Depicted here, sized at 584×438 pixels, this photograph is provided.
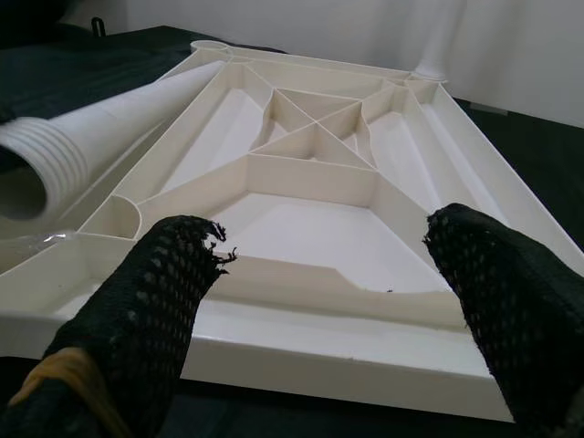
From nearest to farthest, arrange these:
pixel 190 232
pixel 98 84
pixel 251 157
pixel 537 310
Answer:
pixel 537 310 → pixel 190 232 → pixel 251 157 → pixel 98 84

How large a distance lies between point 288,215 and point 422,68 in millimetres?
378

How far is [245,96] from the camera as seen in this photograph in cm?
44.9

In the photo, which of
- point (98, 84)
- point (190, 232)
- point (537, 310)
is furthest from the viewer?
point (98, 84)

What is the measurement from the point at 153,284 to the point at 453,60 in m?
0.600

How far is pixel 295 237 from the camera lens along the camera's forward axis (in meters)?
0.264

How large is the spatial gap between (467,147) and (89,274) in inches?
13.95

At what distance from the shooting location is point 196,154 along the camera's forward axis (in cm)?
32.3

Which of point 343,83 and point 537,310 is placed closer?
point 537,310

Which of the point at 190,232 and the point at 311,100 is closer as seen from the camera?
the point at 190,232

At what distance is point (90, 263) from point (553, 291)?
196 millimetres

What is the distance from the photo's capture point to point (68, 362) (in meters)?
0.053

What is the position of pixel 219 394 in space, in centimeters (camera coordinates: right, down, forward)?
(-3.3, 8.2, 16.8)

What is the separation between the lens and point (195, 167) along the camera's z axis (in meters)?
0.306

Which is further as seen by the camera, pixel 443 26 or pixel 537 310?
pixel 443 26

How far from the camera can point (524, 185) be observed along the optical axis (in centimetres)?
28.8

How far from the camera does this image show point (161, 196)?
0.755 feet

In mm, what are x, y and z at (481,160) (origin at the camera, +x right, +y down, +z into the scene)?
(178, -50, 348)

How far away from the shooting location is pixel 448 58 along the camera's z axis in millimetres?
544

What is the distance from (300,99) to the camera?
41.8 cm

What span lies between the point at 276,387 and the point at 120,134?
20.9 cm

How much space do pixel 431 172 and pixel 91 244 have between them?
30.3 centimetres

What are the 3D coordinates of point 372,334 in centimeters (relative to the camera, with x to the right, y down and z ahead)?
(4.2, 6.3, 19.3)
